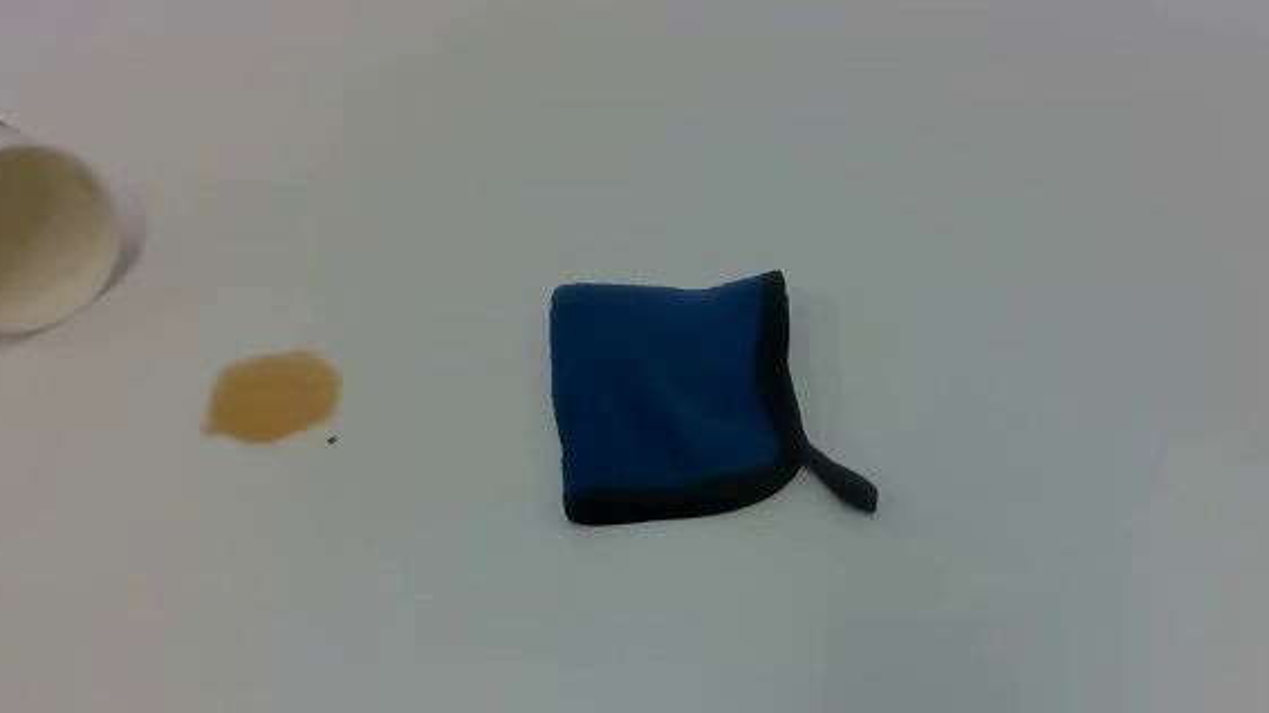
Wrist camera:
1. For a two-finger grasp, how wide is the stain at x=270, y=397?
The real-world width of the stain at x=270, y=397 is close to 5.8 centimeters.
